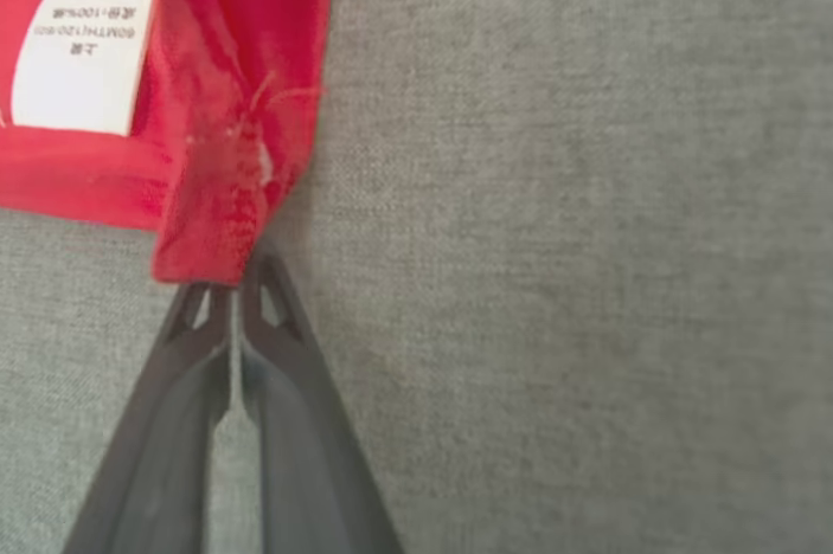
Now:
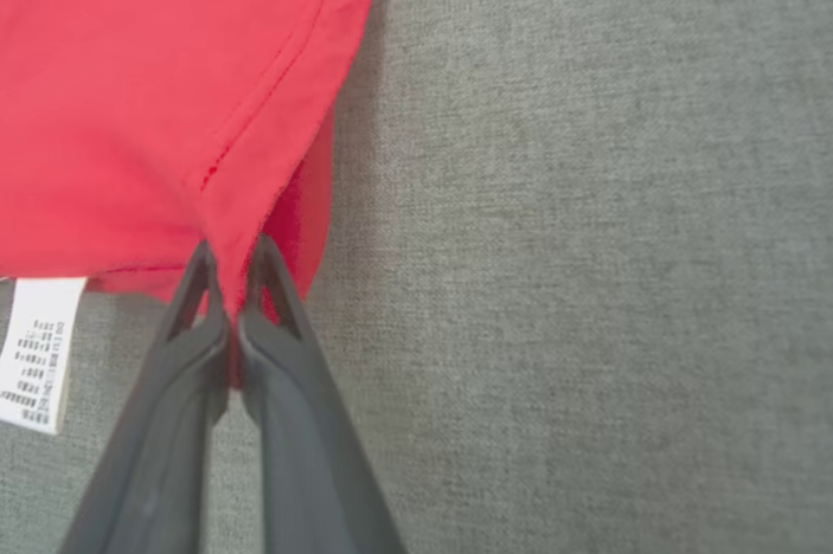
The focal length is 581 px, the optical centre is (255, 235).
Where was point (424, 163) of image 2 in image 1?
[432, 197]
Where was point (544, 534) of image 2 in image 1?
out of view
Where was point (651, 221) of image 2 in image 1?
[773, 330]
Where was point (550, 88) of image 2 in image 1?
[629, 90]
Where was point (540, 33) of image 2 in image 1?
out of view
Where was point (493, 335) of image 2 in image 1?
[518, 472]
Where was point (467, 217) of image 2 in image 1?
[491, 288]
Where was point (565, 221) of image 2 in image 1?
[639, 314]
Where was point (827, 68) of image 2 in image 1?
out of view
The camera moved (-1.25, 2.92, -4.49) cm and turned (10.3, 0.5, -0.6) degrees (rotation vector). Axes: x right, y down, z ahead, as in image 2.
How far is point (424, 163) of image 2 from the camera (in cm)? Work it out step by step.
In image 1: (432, 197)
Lens distortion: small
Corrected for the turn = (432, 197) rotated by (-10.3, -0.5, 0.6) degrees = (427, 304)
Disparity in y = 304 - 163 = 141 px
Pixels from centre = 304 - 235 = 69 px
Depth = (focal length · move down - pixels from centre · move ahead) / disparity = (581 · 2.92 - 69 · (-4.49)) / 141 = (1696.52 - (-309.81)) / 141 = 2006.33 / 141 = 14.2 cm
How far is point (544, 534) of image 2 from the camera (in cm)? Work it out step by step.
In image 1: out of view, so can't triangulate
Depth ≈ 10.8 cm
